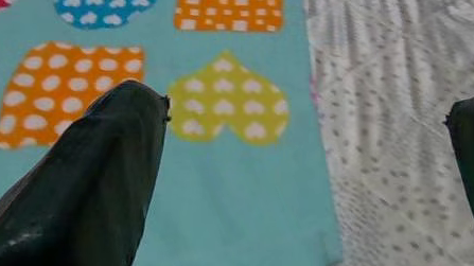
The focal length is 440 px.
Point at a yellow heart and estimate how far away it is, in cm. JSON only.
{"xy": [222, 95], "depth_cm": 45.9}
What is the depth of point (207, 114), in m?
0.441
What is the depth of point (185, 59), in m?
0.488
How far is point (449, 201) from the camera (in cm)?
40.3
